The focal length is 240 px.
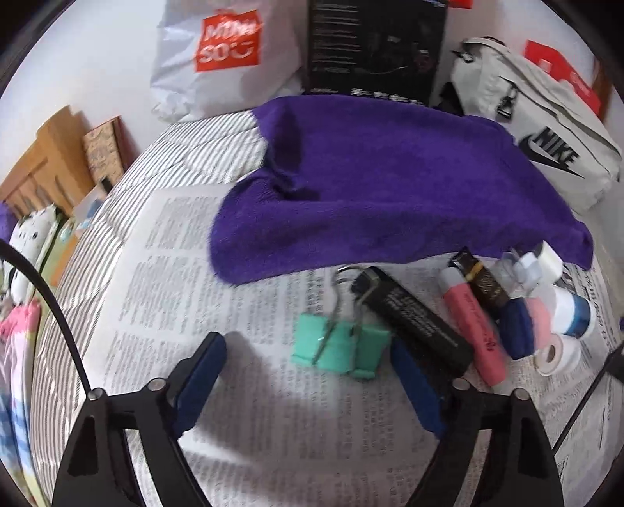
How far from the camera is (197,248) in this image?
0.149 m

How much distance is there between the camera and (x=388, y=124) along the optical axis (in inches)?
9.43

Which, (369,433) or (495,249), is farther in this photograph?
(495,249)

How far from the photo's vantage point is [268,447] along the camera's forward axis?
0.285 feet

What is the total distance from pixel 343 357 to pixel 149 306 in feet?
0.389

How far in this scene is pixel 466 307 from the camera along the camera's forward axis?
0.377 ft

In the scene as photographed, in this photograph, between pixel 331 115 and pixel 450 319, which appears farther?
pixel 331 115

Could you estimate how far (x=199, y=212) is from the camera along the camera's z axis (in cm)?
16.7

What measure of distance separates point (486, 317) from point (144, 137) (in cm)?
73.1

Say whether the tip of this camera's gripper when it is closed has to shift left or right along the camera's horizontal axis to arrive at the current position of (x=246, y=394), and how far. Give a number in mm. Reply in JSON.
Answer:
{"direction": "left", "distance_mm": 29}

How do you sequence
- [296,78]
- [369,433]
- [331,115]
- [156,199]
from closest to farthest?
[369,433] → [156,199] → [331,115] → [296,78]

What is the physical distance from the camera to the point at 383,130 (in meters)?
0.237

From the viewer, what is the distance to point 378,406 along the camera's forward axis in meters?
0.098

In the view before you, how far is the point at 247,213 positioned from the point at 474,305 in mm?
137

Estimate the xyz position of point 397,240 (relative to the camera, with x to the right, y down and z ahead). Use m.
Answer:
(0.051, -0.017, 0.130)

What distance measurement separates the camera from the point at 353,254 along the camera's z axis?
137 mm

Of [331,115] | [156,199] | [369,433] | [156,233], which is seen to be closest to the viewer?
[369,433]

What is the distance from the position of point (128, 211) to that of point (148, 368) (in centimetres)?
16.0

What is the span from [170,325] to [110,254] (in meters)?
0.102

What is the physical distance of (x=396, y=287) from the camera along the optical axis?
123 millimetres

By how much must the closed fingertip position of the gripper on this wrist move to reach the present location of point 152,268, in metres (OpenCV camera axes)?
(-0.107, -0.037, 0.009)

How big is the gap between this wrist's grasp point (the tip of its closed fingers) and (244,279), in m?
0.047

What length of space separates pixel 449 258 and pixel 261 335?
130 millimetres

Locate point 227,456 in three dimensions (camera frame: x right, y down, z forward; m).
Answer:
(-0.038, 0.086, 0.082)

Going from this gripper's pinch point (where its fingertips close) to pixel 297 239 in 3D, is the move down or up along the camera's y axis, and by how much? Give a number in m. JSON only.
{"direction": "up", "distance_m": 0.052}

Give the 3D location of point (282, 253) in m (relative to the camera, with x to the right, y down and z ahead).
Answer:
(-0.014, -0.009, 0.130)

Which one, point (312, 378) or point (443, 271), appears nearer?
point (312, 378)
